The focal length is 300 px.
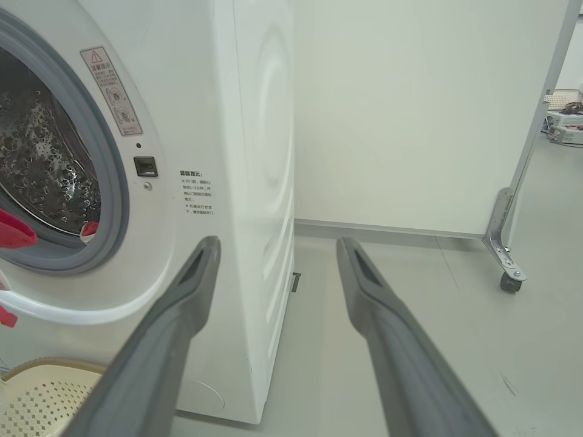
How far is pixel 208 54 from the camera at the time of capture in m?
0.214

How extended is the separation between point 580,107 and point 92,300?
314.9cm

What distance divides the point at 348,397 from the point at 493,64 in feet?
2.483

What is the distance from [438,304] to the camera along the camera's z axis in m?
0.762

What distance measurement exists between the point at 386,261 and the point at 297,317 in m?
0.346

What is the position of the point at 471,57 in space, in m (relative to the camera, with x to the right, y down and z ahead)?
(0.396, -0.355, 0.676)

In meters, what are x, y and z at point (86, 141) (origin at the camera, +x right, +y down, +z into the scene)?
(-0.196, -0.075, 0.271)

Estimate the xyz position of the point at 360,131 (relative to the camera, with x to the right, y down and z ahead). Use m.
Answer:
(0.181, -0.229, 0.803)

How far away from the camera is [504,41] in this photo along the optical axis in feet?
2.135

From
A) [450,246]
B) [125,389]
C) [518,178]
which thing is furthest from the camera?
[450,246]

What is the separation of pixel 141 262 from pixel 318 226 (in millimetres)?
780

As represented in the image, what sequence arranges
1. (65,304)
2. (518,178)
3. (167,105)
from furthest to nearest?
(518,178), (65,304), (167,105)

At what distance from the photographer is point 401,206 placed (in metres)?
0.901

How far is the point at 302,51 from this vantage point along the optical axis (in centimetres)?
72.0

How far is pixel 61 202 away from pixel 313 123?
23.73 inches

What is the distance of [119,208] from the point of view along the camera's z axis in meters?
0.310

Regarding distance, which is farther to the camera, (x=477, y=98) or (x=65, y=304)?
(x=477, y=98)

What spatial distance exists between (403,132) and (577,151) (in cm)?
180.9

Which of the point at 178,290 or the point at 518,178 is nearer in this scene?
the point at 178,290

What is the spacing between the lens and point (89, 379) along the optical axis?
0.427 meters

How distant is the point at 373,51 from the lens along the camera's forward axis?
2.293 ft

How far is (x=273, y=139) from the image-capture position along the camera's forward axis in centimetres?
42.1

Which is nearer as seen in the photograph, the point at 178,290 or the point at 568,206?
the point at 178,290
